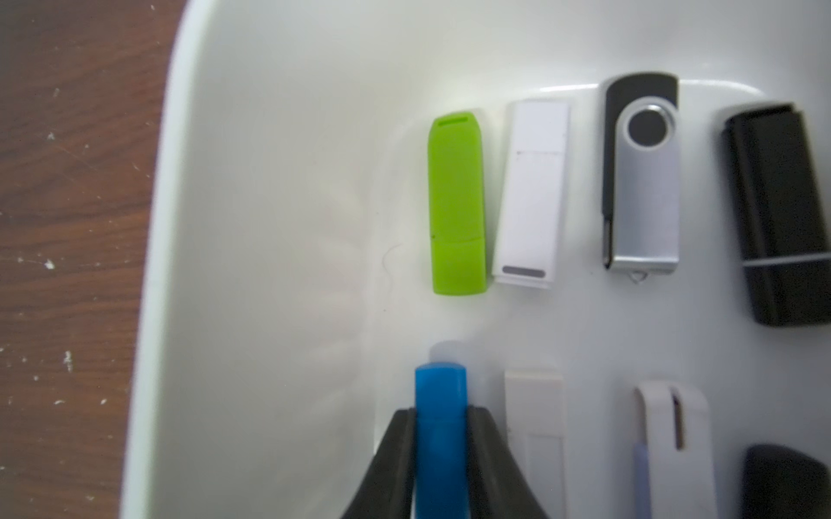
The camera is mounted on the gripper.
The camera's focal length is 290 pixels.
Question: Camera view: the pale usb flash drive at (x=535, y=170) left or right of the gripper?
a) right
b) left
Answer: a) right

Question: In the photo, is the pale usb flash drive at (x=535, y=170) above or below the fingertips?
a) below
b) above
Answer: b) above

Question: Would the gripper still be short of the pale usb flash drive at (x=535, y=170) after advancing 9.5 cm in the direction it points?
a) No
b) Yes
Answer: a) No

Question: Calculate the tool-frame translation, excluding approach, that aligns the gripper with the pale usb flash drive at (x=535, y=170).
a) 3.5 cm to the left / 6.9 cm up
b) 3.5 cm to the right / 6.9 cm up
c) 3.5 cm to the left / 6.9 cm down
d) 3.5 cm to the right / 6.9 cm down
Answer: b) 3.5 cm to the right / 6.9 cm up

